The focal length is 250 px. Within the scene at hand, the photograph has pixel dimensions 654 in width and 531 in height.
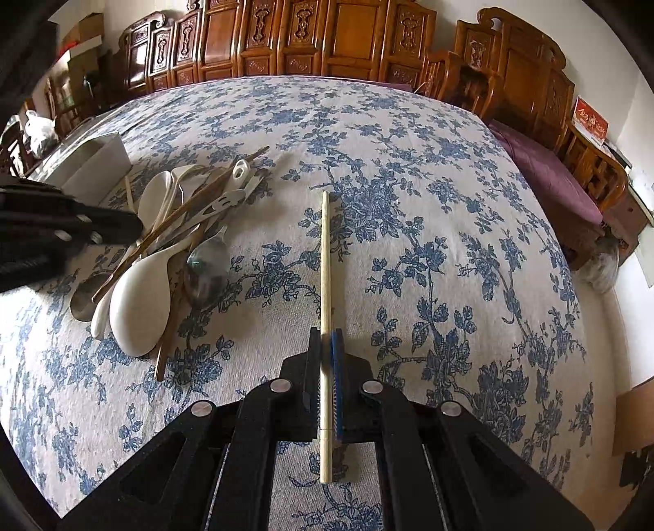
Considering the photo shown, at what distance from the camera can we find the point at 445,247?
173 millimetres

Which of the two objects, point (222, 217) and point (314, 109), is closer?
point (222, 217)

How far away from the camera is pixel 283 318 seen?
13.7 cm

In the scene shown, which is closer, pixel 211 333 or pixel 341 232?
pixel 211 333

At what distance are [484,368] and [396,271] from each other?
85mm

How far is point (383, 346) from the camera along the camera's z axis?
5.13 inches

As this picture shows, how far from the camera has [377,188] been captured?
8.16 inches

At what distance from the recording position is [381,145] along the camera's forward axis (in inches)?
10.07

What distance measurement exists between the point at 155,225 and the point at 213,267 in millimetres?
71

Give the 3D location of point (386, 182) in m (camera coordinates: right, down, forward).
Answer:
(0.055, -0.085, 0.213)

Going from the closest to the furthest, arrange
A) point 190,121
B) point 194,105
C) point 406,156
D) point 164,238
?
point 164,238 < point 406,156 < point 190,121 < point 194,105

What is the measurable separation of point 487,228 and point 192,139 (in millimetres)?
355

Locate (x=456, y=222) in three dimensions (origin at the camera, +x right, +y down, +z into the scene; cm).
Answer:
(11.1, -4.5, 19.0)

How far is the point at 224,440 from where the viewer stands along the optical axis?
0.205 feet

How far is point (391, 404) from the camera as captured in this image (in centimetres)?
7.1

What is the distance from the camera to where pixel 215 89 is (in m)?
0.425

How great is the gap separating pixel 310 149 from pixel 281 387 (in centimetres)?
23.5
